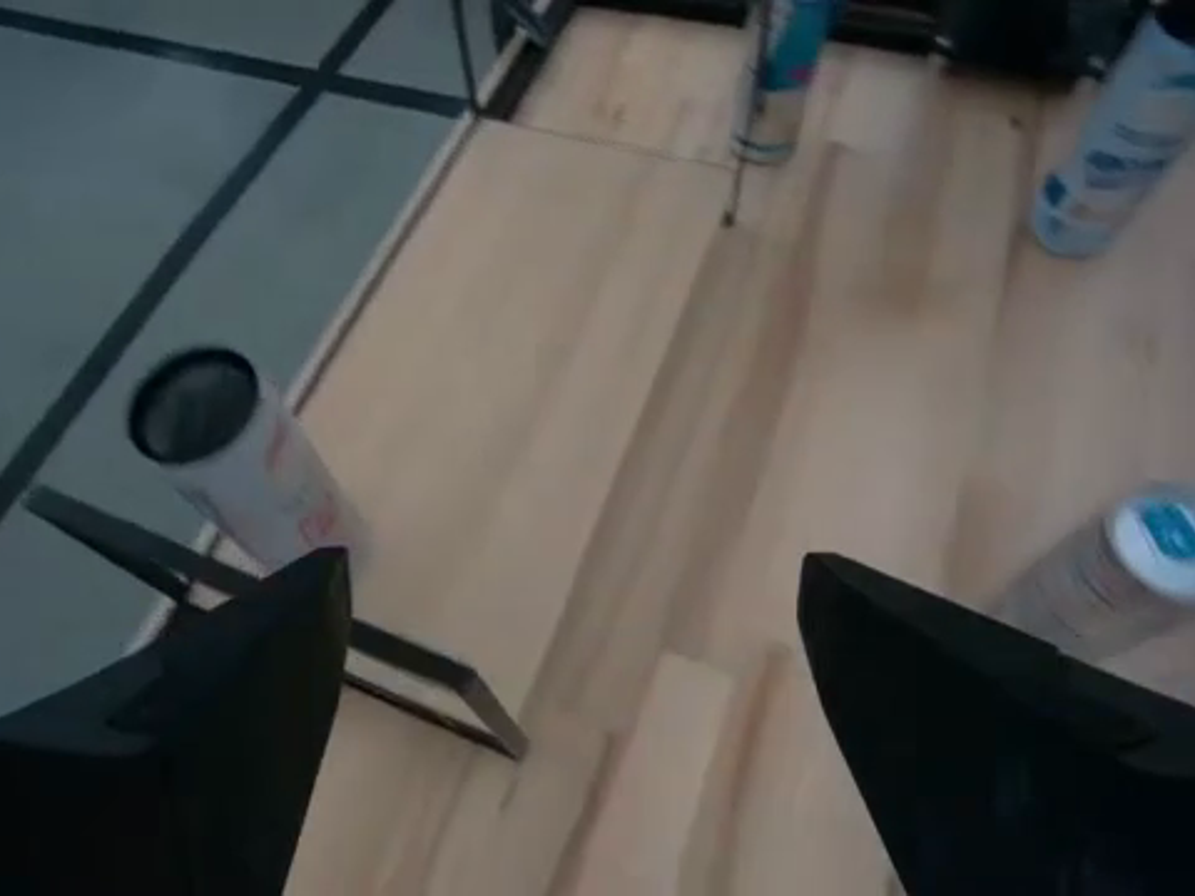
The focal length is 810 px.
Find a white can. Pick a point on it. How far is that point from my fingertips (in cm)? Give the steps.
Where the fingertips would meet: pixel (599, 598), depth ~ 11.0 cm
White can: pixel (215, 431), depth ~ 31.3 cm
Ahead = object depth - fingertip depth = 31.3 - 11.0 = 20.3 cm
Right of the fingertips ~ -13.0 cm
Down from the fingertips ~ -2.9 cm
Straight-line distance = sqrt(ahead**2 + right**2 + down**2) = sqrt(20.3**2 + (-13.0)**2 + (-2.9)**2) = 24.3 cm
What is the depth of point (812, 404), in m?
0.52
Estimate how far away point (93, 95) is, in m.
2.33
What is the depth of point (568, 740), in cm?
43.2
